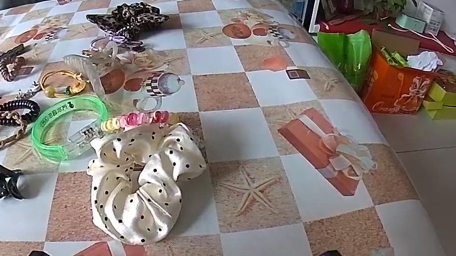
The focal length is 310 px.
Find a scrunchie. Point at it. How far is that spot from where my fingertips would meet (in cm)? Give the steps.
Where the fingertips would meet: pixel (186, 252), depth ≈ 12.9 cm
Scrunchie: pixel (134, 201), depth ≈ 20.7 cm
Forward = object depth − fingertip depth = 20.7 − 12.9 = 7.8 cm
Right of the fingertips ≈ -3.4 cm
Down from the fingertips ≈ -1.3 cm
Total distance = √(forward² + right² + down²) = √(7.8² + (-3.4)² + (-1.3)²) = 8.6 cm
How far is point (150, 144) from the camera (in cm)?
22.0
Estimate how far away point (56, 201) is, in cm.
23.3
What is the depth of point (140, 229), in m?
0.20
